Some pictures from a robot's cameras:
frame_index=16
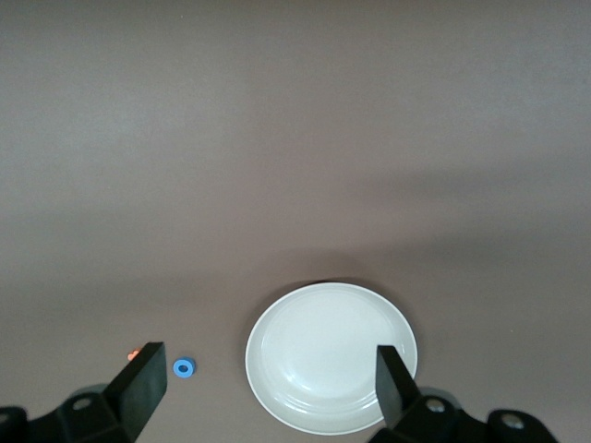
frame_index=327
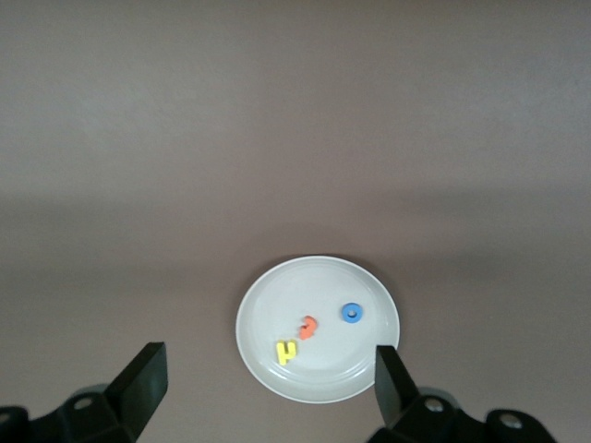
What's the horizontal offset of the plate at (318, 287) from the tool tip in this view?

4.0cm right

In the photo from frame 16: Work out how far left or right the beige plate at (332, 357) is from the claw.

5.4cm right

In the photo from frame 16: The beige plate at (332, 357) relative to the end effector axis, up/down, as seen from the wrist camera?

13.3cm down

